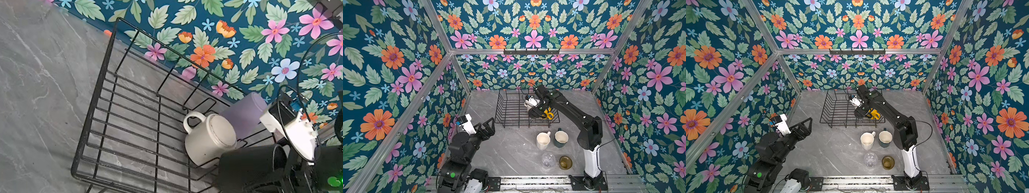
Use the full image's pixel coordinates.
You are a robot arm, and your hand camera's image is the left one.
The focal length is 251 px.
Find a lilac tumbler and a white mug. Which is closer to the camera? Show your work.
Lilac tumbler: pixel (247, 112), depth ~ 58.7 cm
White mug: pixel (210, 139), depth ~ 49.6 cm
Comparison: 49.6 < 58.7
Answer: white mug
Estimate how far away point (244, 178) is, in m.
0.399
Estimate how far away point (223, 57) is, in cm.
75.2
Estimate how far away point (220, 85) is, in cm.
81.9
